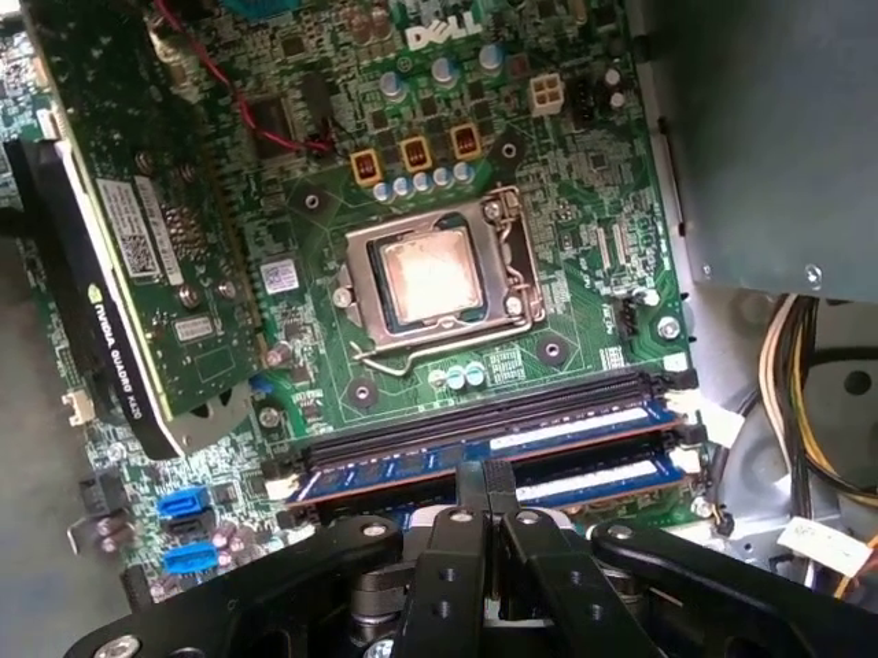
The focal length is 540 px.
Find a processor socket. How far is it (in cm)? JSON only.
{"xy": [446, 274], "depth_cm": 19.9}
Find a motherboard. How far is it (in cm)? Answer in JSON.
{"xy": [379, 215], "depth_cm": 20.1}
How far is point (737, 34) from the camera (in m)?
0.142
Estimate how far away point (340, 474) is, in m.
0.196
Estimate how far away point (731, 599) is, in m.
0.090
